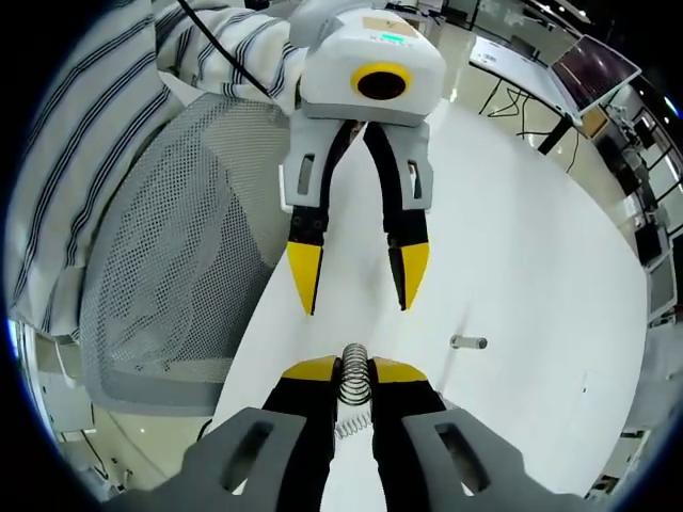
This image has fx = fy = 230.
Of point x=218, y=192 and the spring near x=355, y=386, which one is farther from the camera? point x=218, y=192
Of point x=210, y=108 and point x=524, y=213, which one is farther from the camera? point x=524, y=213
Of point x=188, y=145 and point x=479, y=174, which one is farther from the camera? point x=479, y=174
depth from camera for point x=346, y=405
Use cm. approx. 21.0 centimetres
